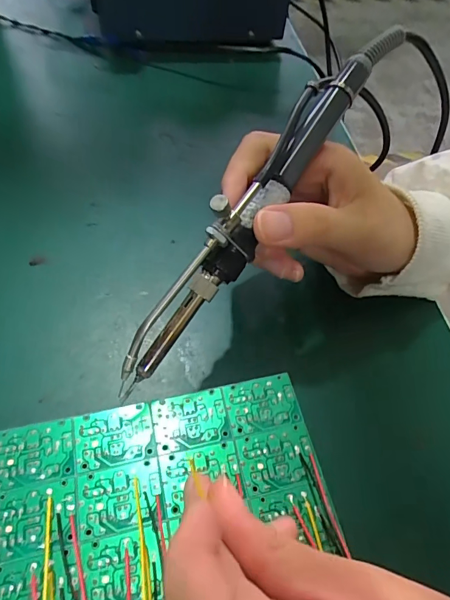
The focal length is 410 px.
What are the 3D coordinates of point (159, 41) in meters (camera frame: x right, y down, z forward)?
(-0.058, -0.230, 0.364)

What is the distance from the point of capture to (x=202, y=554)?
99mm

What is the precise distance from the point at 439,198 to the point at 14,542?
0.27m

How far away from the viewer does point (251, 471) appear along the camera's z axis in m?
0.18

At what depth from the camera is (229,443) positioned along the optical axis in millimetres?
187

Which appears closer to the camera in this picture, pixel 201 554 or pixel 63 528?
pixel 201 554

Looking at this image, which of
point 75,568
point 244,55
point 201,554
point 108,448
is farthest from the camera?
point 244,55

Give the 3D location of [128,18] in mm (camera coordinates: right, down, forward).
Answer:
(-84, -246, 358)

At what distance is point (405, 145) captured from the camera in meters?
1.22

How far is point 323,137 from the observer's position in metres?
0.19

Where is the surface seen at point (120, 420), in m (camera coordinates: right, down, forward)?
(-0.048, 0.055, 0.188)

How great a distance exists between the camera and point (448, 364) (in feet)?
0.79

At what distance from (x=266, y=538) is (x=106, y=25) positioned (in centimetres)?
42.6

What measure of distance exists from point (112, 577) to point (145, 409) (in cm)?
6.5

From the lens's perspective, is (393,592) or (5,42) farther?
(5,42)

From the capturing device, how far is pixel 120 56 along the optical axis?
0.37 m

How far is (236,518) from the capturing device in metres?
0.12

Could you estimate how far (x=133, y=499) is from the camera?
0.17 meters

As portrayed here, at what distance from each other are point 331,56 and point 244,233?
0.38m

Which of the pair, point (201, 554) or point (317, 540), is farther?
point (317, 540)

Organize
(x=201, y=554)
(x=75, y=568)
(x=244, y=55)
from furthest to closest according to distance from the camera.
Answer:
1. (x=244, y=55)
2. (x=75, y=568)
3. (x=201, y=554)

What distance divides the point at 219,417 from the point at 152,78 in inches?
11.88

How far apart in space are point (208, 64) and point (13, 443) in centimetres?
33.9
